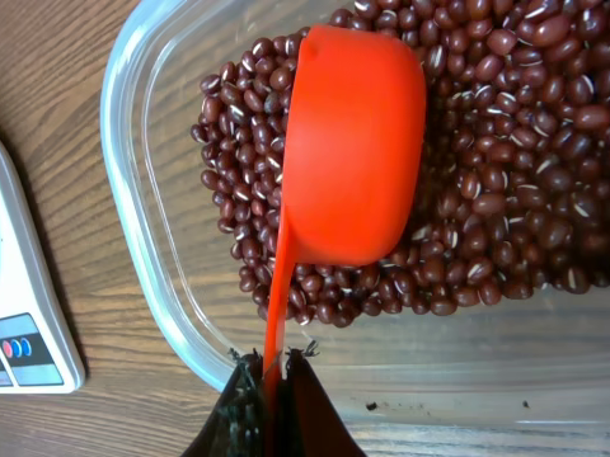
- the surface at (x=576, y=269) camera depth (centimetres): 10.1
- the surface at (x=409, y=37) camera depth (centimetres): 11.7
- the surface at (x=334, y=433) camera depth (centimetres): 6.1
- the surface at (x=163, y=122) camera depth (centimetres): 20.5
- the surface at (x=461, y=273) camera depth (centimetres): 11.6
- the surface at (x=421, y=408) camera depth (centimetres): 16.9
